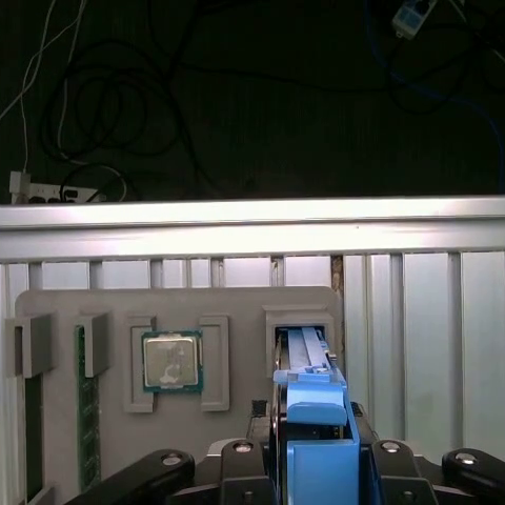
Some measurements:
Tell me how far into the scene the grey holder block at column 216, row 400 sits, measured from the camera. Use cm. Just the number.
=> 26
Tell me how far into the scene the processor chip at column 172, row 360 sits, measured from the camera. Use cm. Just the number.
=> 25
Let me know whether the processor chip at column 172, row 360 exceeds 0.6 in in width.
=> Yes.
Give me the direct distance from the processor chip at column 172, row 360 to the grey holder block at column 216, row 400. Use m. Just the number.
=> 0.04
